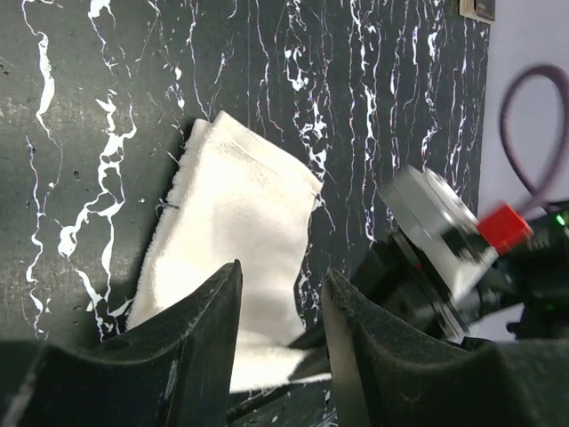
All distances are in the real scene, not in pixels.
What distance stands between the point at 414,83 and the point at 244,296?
0.400 metres

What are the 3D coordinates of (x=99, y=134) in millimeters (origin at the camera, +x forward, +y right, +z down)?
(261, -126, -53)

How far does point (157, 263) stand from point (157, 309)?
1.35 inches

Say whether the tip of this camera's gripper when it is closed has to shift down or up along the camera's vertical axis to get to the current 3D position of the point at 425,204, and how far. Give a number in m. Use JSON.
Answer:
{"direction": "up", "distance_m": 0.025}

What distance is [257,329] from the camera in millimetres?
361

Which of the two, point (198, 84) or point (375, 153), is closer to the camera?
point (198, 84)

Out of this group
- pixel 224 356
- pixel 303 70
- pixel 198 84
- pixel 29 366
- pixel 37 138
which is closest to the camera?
pixel 29 366

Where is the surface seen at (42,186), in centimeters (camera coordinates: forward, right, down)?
(24.0, -15.2, -1.7)

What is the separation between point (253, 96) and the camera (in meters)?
0.350

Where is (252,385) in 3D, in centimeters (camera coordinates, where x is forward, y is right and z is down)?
(26.1, -2.2, 11.8)

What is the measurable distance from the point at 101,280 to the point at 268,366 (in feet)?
0.436

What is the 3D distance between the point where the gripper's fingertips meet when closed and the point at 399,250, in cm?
12.6

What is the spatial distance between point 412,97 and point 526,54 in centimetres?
36.9

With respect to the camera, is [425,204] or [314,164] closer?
[425,204]

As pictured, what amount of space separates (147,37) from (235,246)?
0.576ft

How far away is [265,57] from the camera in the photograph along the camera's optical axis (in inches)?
13.99

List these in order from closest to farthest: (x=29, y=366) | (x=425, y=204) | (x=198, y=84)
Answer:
(x=29, y=366)
(x=425, y=204)
(x=198, y=84)

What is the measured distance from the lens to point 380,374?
5.0 cm

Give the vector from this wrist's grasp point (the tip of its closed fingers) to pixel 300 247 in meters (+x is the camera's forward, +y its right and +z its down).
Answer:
(0.245, 0.019, 0.015)

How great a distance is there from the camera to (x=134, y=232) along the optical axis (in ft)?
0.934

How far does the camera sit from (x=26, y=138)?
0.231 m

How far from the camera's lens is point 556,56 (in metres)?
0.703

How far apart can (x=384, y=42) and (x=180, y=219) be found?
0.358 metres

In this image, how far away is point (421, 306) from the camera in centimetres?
22.7

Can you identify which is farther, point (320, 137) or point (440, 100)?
point (440, 100)

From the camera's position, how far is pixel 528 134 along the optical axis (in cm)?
74.1

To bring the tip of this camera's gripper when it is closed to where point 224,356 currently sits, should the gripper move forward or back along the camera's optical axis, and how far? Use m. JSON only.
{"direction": "back", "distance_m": 0.040}
